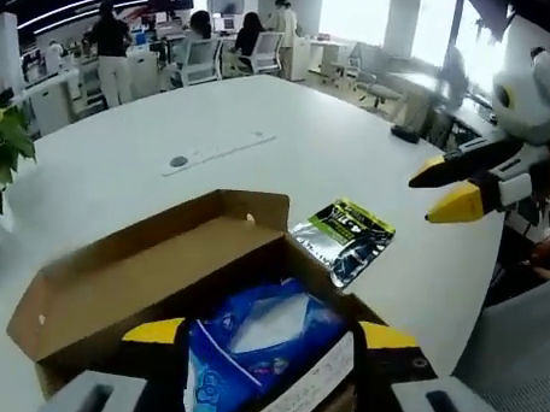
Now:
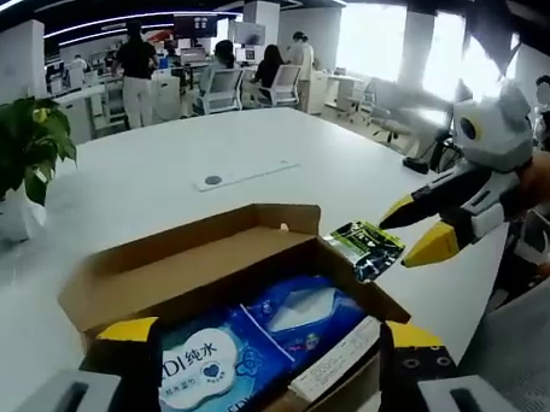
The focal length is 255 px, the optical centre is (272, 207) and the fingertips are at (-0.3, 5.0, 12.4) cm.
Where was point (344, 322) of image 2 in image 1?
[317, 342]
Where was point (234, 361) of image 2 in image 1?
[193, 385]
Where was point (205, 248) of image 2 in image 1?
[166, 246]
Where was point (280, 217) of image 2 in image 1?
[246, 206]
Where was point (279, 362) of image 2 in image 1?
[243, 387]
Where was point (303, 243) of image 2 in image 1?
[269, 243]
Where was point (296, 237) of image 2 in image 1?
[262, 235]
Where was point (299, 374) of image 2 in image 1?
[265, 405]
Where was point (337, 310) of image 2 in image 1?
[309, 326]
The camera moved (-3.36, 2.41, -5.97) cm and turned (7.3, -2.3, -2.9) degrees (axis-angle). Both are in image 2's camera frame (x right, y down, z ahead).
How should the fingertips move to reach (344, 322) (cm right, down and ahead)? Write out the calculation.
Same point in image 1: (317, 342)
Lens distortion: significant, but it mostly cancels in the depth
With the camera's turn undone = (317, 342) rotated by (-7.3, 2.3, 2.9) degrees = (323, 391)
Shift in y = 391 − 322 = 69 px
Pixels from centre = 391 − 207 = 184 px
Depth = (focal length × move down − pixels from centre × move ahead) / shift = (255 × 2.41 − 184 × (-5.97)) / 69 = (614.55 − (-1098.48)) / 69 = 1713.03 / 69 = 24.8 cm
Right of the camera ≈ 7.8 cm
Down from the camera ≈ 12.4 cm
Offset = (right, down, depth) − fingertips = (7.8, 12.4, 24.8) − (-0.3, 5.0, 12.4) = (8.1, 7.4, 12.4) cm
Would closing now pinch that exact spot? no
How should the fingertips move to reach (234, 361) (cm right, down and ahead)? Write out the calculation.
Same point in image 1: (193, 385)
Lens distortion: too large to triangulate
Depth ≈ 21.8 cm
Right of the camera ≈ -3.8 cm
Down from the camera ≈ 15.3 cm
Offset = (right, down, depth) − fingertips = (-3.8, 15.3, 21.8) − (-0.3, 5.0, 12.4) = (-3.5, 10.3, 9.4) cm
Would closing now pinch that exact spot? no
